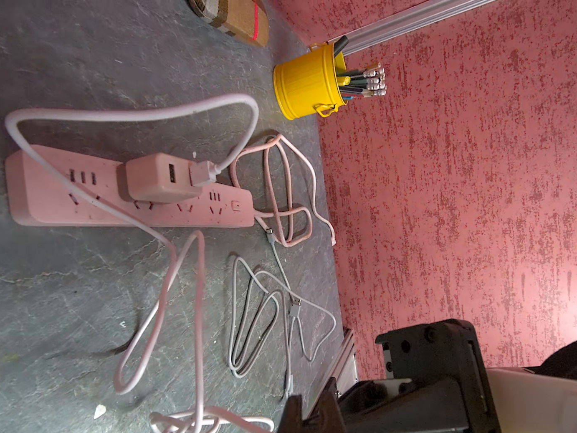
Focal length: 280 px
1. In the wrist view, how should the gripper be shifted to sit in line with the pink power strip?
left: 15.9 centimeters, up: 3.4 centimeters
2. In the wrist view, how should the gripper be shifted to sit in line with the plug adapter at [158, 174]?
left: 10.3 centimeters, up: 4.3 centimeters
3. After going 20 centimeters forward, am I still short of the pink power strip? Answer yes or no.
no
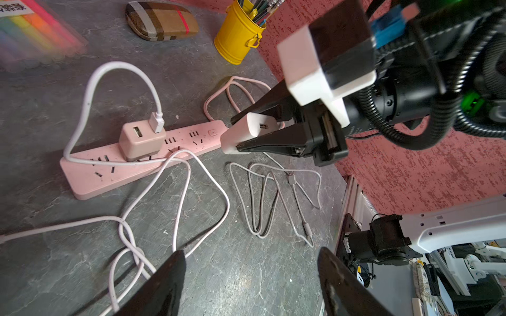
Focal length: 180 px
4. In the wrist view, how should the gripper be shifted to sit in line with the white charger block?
right: 0.5 centimeters, up: 3.1 centimeters
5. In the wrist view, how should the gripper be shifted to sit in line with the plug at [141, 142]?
left: 11.9 centimeters, up: 1.4 centimeters
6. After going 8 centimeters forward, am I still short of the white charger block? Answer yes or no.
yes
